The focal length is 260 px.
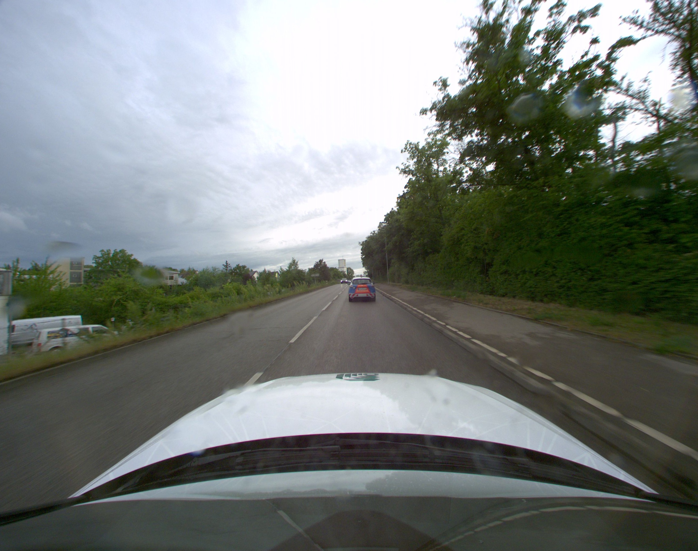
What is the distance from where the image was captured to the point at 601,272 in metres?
7.00

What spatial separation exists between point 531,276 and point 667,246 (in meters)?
3.64

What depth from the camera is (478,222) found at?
14.7 meters

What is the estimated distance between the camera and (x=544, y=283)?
905 cm

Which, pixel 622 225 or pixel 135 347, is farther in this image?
pixel 622 225

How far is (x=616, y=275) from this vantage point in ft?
21.7

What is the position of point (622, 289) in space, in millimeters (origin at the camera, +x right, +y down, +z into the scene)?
(6553, 376, 6375)

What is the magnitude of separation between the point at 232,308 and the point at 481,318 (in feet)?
32.8

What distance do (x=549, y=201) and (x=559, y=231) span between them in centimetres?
106

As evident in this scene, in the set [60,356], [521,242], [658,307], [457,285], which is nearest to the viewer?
[60,356]

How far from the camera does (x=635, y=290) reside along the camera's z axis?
19.9ft

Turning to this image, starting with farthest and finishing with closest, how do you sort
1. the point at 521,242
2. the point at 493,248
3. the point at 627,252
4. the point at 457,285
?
1. the point at 457,285
2. the point at 493,248
3. the point at 521,242
4. the point at 627,252

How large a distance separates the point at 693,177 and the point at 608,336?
18.8ft

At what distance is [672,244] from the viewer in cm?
635

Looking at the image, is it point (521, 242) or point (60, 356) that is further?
point (521, 242)

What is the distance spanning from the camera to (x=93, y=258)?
61376mm

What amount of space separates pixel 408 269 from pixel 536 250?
79.2 ft

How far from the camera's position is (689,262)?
16.9ft

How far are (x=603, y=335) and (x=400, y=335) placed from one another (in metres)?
3.94

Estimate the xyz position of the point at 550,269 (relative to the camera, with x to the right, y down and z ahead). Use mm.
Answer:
(6499, -133, 8626)

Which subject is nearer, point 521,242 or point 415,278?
point 521,242

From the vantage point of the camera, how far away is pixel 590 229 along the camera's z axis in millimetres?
7200

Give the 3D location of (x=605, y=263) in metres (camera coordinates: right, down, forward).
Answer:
(6.57, -0.26, 6.83)
